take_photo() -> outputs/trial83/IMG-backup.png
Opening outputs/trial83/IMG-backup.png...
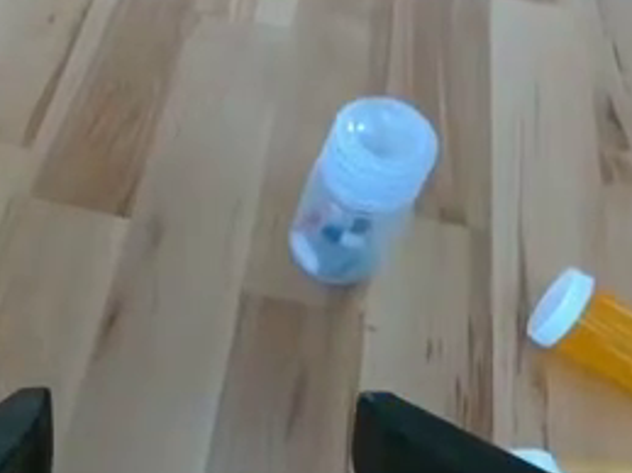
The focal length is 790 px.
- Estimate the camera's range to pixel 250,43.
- Depth: 13.7 inches.
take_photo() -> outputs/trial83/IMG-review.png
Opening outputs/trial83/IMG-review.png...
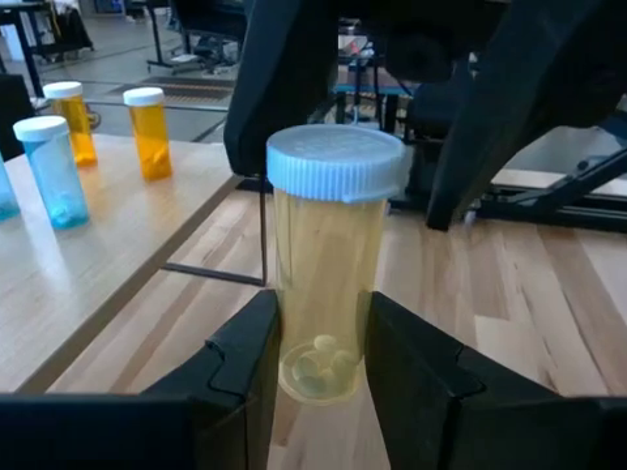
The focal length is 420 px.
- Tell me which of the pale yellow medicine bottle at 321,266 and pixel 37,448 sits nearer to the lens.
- Pixel 37,448.
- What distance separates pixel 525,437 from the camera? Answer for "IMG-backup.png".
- Roughly 10.6 inches.
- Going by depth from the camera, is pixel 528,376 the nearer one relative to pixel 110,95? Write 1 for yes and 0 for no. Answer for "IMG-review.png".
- 1
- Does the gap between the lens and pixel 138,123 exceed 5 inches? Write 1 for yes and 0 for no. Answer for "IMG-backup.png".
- 1
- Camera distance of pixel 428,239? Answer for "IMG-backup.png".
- Roughly 12.1 inches from the viewpoint.
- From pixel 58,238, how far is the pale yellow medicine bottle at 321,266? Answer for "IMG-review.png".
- Approximately 8.2 inches.
